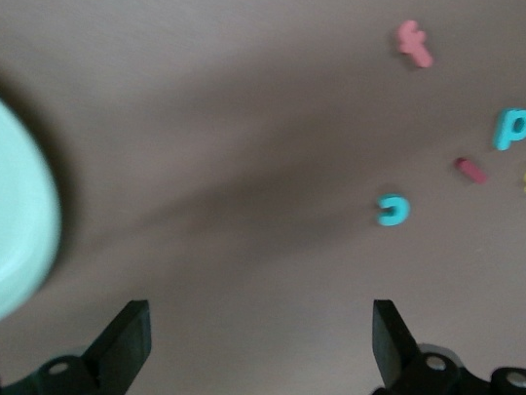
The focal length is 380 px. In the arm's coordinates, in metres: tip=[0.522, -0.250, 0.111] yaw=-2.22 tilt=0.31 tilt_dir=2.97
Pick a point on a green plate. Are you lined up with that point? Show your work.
Green plate: pixel (16, 207)
Spot straight below the gripper: (248, 196)
Error right in the image: about -0.148 m
Error up in the image: about 0.011 m, ignoring height (the point only appears below the landing spot because of the viewpoint)
Image right, in the arm's axes = (cos(yaw), sin(yaw)) = (cos(-2.22), sin(-2.22)) = (-0.605, -0.797)
Image up, in the arm's axes = (-sin(yaw), cos(yaw)) = (0.797, -0.605)
Move = error right * image right + error up * image up = -0.148 * (-0.605, -0.797) + 0.011 * (0.797, -0.605) = (0.098, 0.111) m
Target = tip + move = (0.522, -0.250) + (0.098, 0.111) = (0.620, -0.139) m
Length of the move = sqrt(0.098^2 + 0.111^2) = 0.148 m
Lined up (within 0.02 m)? 0.148 >= 0.02, so no
